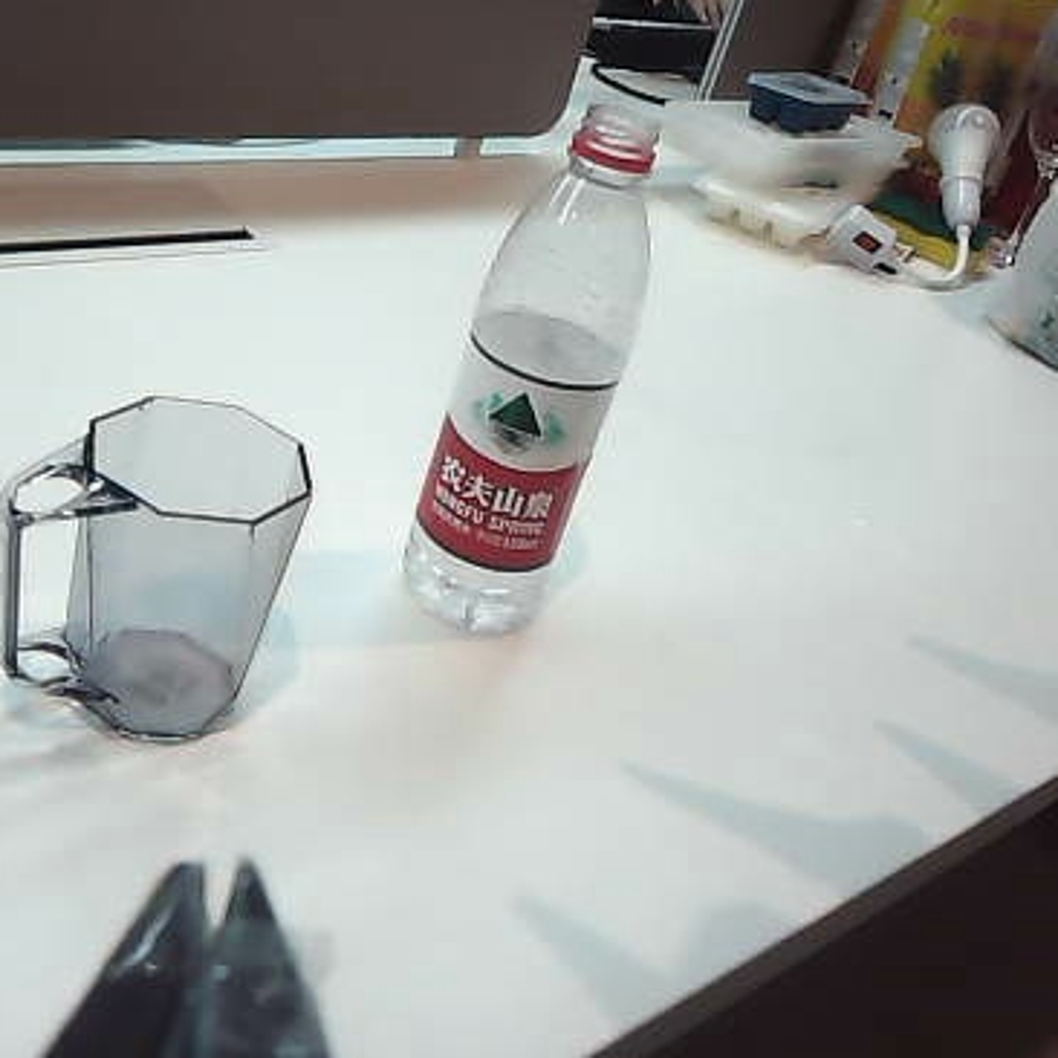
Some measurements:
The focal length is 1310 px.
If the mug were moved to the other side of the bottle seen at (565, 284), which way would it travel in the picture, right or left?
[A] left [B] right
[B] right

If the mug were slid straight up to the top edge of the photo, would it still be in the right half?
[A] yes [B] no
[B] no

